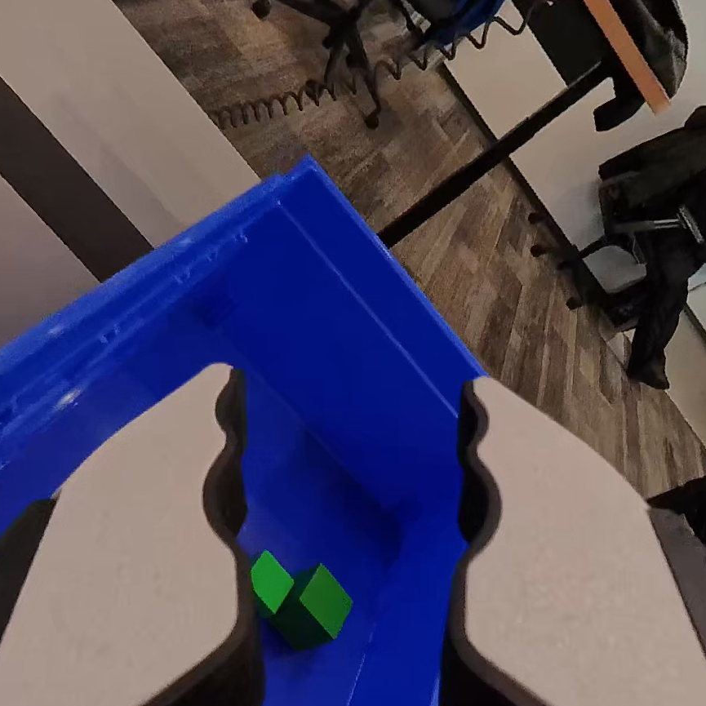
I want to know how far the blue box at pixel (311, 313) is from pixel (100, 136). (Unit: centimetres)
15.6 cm

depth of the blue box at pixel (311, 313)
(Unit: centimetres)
34.2 cm

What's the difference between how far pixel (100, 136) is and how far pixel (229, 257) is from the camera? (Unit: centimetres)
5.5 cm

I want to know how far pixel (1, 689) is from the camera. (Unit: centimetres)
6.4 cm

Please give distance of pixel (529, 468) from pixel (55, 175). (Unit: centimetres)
31.0 cm

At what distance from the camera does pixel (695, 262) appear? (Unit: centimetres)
373.1 cm

